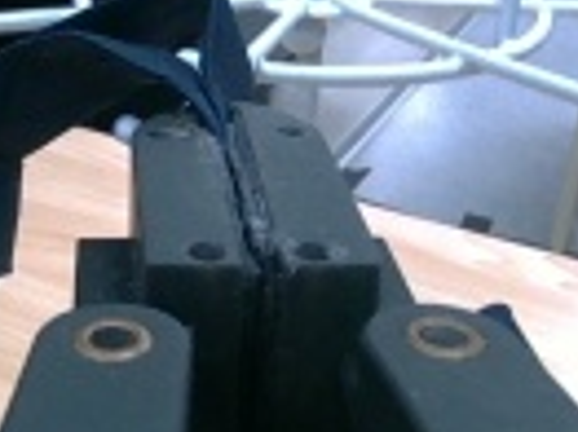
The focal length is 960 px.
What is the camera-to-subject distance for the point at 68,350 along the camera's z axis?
6.9cm

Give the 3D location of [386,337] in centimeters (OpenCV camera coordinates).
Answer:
(0.7, 0.9, 7.5)

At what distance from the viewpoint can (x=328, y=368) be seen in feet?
0.266

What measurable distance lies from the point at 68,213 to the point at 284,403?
43.3 centimetres

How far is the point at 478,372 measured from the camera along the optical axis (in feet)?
0.234

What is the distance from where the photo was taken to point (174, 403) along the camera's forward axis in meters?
0.065

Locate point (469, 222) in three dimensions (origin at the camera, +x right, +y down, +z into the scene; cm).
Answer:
(30.0, 0.7, 171.6)

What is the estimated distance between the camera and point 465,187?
5.945 ft

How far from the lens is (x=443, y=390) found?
2.73 inches

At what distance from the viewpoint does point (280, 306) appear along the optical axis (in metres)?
0.079

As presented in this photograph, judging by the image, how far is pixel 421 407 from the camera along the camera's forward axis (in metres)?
0.068

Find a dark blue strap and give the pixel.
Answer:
(81,85)

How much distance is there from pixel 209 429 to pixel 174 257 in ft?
0.050
